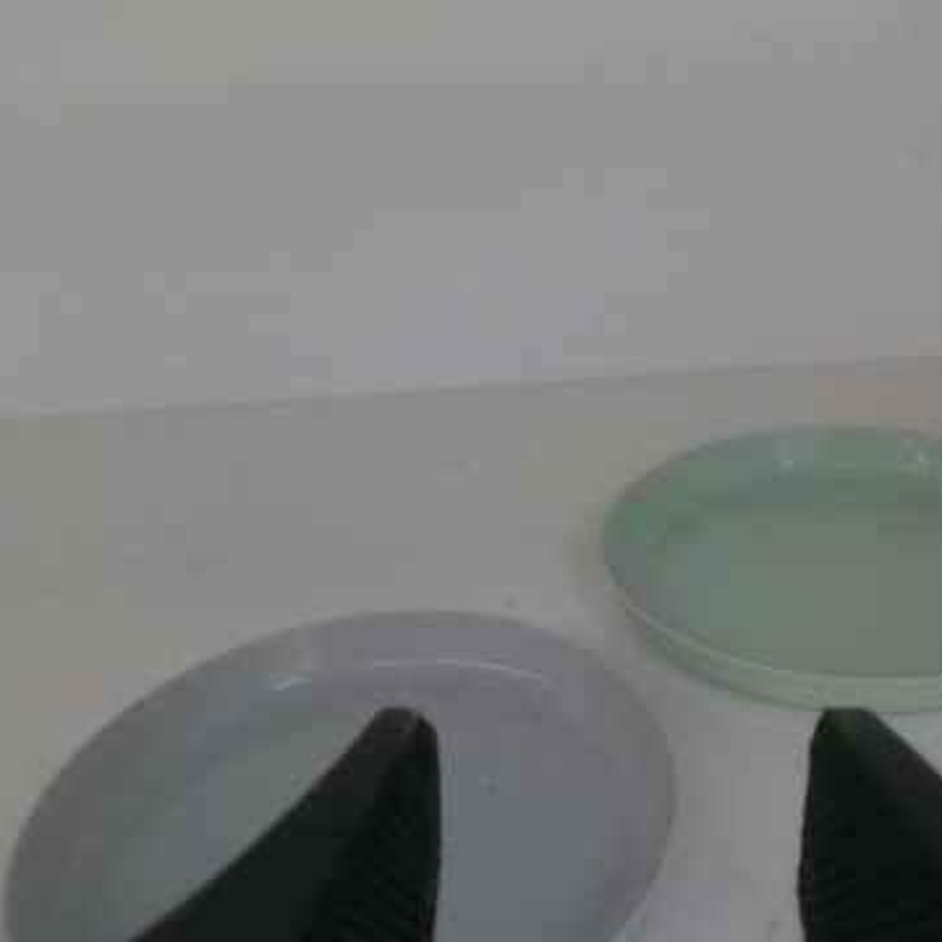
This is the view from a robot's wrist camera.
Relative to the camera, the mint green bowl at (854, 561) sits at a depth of 46 cm.
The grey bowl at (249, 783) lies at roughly 37 cm from the camera.
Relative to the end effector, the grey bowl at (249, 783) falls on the left.
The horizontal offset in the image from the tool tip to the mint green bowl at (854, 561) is 11 cm to the right.
